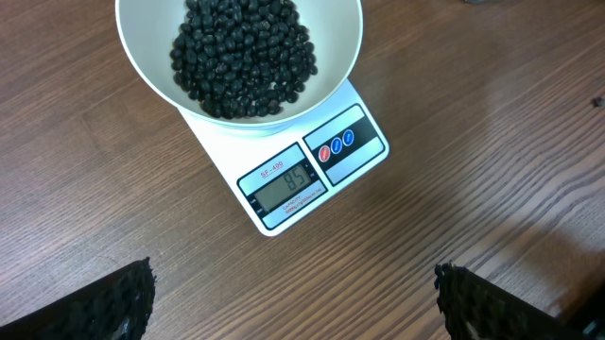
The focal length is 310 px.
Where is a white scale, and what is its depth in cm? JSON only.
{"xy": [286, 169], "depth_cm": 28.3}
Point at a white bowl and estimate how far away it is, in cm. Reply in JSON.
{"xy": [149, 19], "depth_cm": 23.0}
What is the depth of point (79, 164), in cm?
27.5
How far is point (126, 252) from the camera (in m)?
0.272
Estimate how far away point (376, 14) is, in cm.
34.1
